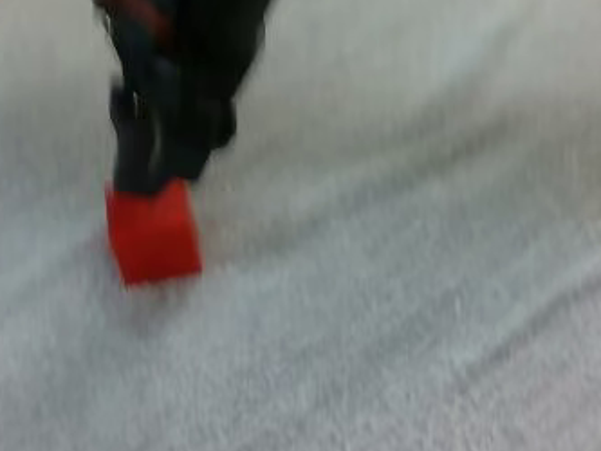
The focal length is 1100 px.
measured depth of point (343, 347) = 516 millimeters
the red cube at (154, 239) z distance from camera = 511 millimeters
estimated depth of point (363, 193) = 585 millimeters
